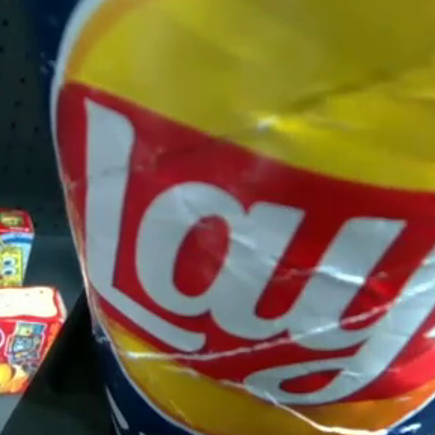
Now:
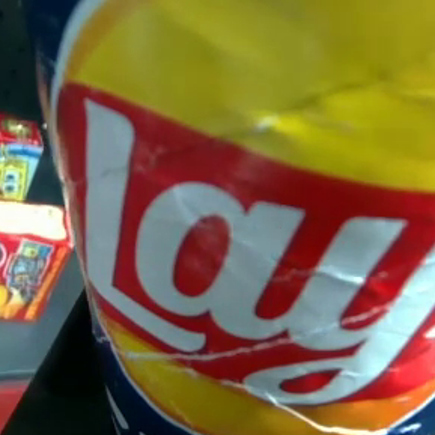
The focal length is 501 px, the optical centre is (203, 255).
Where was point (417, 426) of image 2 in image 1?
on the gripper
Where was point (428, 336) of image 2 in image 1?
on the gripper
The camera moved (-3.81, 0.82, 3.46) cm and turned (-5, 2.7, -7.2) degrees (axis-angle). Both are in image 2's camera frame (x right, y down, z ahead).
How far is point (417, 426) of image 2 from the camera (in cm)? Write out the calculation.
In image 1: it moves with the camera, so can't triangulate
Estimated depth ≈ 6.8 cm
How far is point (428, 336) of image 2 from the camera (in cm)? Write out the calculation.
In image 1: it moves with the camera, so can't triangulate
Estimated depth ≈ 5.6 cm
